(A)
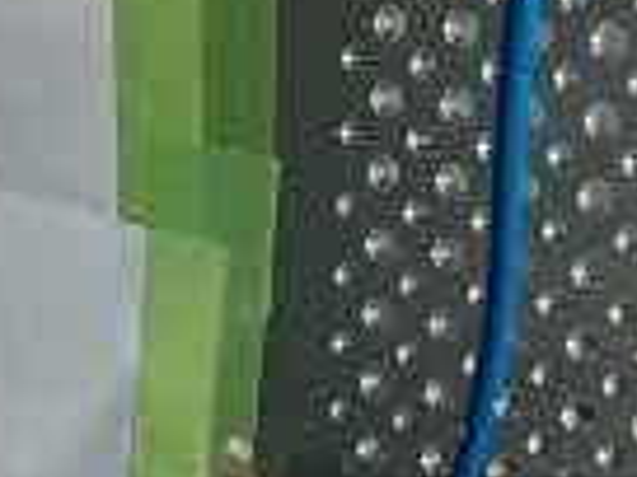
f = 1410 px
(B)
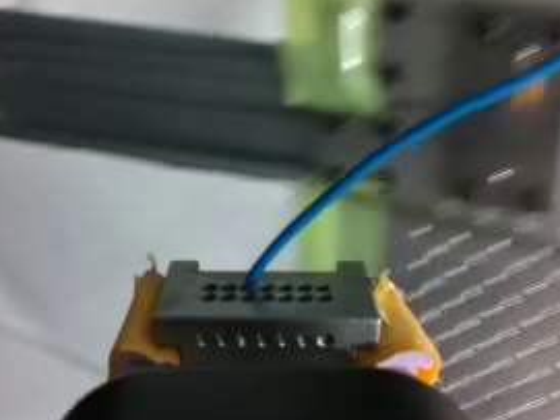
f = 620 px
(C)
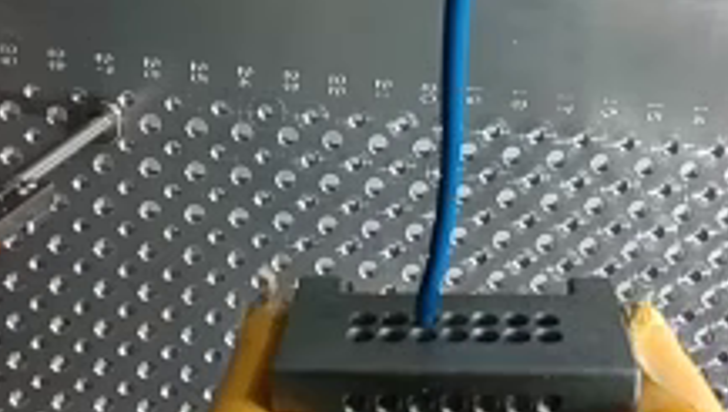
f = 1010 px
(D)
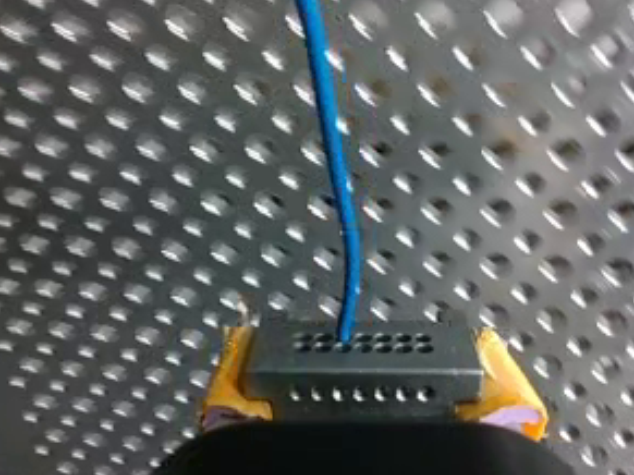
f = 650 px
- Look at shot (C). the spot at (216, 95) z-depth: 45 centimetres.
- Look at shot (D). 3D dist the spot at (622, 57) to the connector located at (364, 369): 14 centimetres.
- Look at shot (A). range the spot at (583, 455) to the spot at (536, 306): 4 centimetres.
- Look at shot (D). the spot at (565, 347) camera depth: 23 centimetres.
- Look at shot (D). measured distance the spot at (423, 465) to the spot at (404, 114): 15 centimetres.
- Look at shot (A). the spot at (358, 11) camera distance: 38 centimetres.
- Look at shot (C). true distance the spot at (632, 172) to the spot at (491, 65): 8 centimetres.
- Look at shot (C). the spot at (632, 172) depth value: 44 centimetres.
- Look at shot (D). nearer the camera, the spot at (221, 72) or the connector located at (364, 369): The connector located at (364, 369).
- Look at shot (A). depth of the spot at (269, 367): 41 centimetres.
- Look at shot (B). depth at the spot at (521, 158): 30 centimetres.
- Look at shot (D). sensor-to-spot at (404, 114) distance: 21 centimetres.
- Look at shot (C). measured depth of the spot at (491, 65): 43 centimetres.
